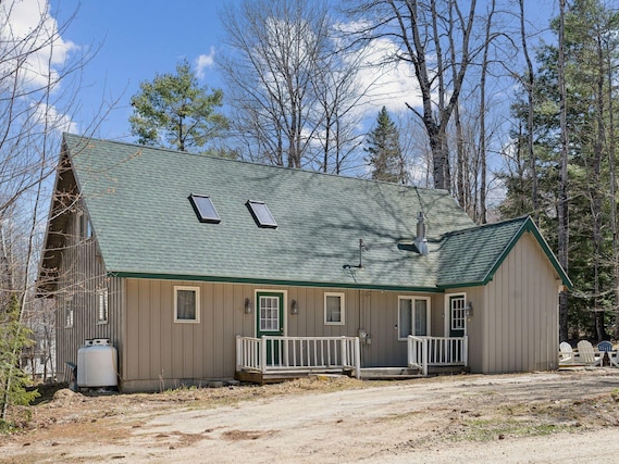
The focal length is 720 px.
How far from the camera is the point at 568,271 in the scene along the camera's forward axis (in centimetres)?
3142

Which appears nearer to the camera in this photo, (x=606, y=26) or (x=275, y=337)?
(x=275, y=337)

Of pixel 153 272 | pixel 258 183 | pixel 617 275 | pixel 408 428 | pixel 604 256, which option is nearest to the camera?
pixel 408 428

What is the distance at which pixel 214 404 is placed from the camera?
499 inches

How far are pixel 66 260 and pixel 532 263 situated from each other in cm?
1239

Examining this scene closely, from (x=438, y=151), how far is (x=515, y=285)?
1078 cm

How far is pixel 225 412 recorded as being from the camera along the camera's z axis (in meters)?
11.5

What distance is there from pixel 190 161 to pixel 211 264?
421 centimetres

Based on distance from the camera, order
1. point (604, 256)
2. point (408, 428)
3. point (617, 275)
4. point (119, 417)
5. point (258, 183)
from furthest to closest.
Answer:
point (604, 256), point (617, 275), point (258, 183), point (119, 417), point (408, 428)

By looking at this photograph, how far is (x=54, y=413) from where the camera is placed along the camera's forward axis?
12.1 m

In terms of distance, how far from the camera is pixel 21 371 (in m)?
10.3

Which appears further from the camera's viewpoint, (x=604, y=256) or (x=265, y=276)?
(x=604, y=256)

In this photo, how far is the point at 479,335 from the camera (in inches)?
697

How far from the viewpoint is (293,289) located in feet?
57.1

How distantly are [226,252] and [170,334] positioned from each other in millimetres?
2299

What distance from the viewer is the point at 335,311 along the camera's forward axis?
18.1 m

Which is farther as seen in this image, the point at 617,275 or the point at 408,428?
the point at 617,275

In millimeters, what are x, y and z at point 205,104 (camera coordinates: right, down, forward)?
(-5070, -6180, 35068)

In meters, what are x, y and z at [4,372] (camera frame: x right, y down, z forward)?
(-4.20, 1.94, 10.00)

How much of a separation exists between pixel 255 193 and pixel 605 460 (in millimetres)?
13318

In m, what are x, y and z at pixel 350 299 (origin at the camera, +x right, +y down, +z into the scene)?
(1.04, 1.70, 18.18)

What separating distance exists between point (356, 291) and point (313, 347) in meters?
1.84

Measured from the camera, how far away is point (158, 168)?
18.3 m
